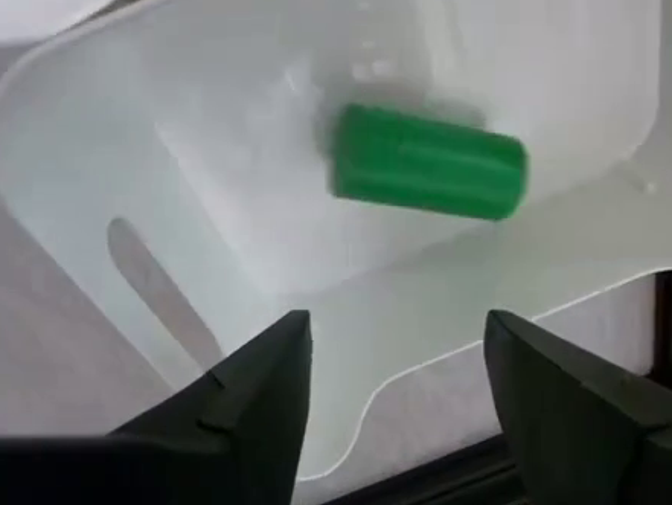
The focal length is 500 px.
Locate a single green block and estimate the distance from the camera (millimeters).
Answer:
(428,160), 164 millimeters

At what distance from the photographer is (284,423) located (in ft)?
0.258

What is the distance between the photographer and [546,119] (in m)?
0.190

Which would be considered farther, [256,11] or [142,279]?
[142,279]

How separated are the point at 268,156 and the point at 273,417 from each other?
0.124 m

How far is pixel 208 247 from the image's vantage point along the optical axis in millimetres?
194

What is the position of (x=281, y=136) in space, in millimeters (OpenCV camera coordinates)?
(-20, -42, 177)

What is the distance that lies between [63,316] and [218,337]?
0.062 meters

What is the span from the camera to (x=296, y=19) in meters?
0.157

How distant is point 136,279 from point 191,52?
0.091 meters

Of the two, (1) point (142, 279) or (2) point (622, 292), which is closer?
(1) point (142, 279)

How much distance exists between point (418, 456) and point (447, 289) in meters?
0.150

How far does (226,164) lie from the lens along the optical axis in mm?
179

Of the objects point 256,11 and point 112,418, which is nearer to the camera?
point 256,11

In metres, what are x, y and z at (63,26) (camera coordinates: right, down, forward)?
(-0.046, -0.038, 0.084)

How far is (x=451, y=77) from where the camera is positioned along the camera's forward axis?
0.175m

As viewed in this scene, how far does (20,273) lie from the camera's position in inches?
7.43

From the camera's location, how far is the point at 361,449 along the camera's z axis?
0.937 ft
